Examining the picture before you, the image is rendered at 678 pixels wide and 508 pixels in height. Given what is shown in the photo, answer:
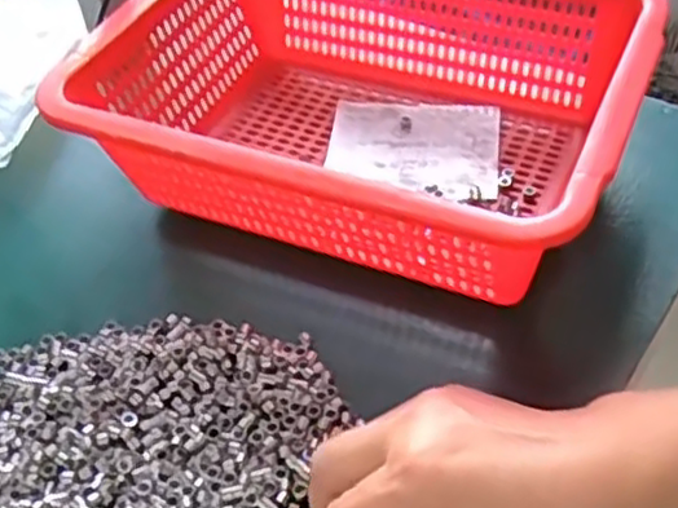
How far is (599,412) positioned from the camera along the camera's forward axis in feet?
1.138

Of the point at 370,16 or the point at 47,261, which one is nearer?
the point at 47,261

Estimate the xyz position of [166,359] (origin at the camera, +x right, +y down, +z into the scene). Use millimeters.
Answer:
(-89, 55, 459)

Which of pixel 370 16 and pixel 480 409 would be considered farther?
pixel 370 16

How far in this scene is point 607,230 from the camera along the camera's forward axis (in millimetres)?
489

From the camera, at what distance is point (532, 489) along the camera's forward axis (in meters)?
0.319

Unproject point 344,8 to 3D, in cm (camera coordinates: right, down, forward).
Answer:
(0.4, -17.3, 59.9)

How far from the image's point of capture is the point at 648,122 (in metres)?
0.553

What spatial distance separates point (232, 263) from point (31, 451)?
0.149 metres

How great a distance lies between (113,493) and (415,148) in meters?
0.276

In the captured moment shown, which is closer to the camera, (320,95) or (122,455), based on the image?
(122,455)

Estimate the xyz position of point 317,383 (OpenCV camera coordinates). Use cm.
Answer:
(-1.0, 6.5, 43.6)

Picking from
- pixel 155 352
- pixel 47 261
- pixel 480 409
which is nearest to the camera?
pixel 480 409

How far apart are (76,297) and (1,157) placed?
124 millimetres

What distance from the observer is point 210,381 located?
447mm

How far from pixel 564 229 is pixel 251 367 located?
17.8 cm

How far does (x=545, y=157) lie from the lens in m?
0.538

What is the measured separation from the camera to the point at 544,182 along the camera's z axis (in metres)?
0.524

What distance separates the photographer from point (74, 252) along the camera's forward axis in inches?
21.07

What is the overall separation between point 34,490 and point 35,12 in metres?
0.430

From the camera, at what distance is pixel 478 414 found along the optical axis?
34.5 centimetres

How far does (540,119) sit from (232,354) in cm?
25.6

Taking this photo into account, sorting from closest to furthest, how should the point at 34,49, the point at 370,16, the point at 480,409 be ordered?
the point at 480,409, the point at 370,16, the point at 34,49
